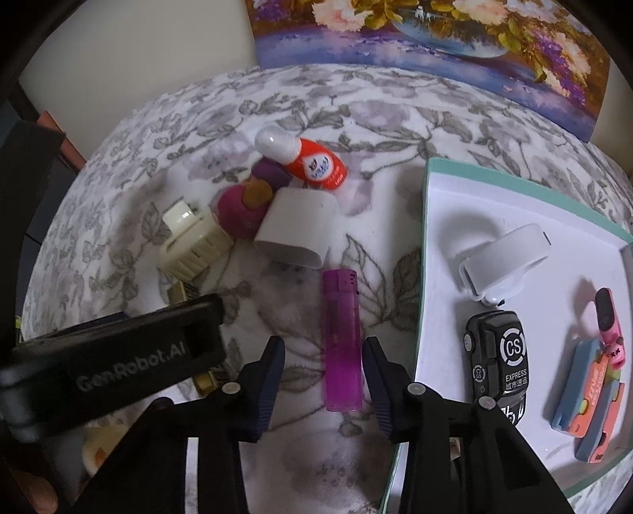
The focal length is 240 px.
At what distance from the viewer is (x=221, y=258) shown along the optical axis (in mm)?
168

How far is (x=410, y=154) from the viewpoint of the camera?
0.18 m

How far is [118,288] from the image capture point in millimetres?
178

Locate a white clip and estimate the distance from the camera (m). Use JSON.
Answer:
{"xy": [506, 257], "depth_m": 0.094}

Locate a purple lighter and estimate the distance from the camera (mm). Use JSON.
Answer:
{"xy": [342, 339], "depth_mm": 129}

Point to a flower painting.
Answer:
(435, 35)

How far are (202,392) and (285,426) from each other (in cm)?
5.2

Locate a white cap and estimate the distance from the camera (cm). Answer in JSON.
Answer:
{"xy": [277, 145], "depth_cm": 11.9}

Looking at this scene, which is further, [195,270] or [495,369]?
[195,270]

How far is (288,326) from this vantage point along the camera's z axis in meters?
0.14

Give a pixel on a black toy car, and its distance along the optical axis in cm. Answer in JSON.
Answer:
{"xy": [496, 363], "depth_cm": 9.1}

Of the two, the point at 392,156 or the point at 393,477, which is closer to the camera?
the point at 393,477

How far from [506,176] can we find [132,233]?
342 mm

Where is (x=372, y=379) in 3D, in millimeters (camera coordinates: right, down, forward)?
(22, 44, 97)

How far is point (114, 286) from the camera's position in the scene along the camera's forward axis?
18.0 centimetres

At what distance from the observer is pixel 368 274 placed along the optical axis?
148mm

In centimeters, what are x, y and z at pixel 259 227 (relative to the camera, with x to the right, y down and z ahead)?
(-4.0, -3.3, 15.2)

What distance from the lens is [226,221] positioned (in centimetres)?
14.5

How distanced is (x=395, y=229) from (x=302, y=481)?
0.17 meters

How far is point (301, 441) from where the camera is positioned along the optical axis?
118 millimetres

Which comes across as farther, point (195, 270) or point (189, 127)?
point (189, 127)

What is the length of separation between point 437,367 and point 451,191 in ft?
0.41

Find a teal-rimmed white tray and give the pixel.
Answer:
(431, 245)
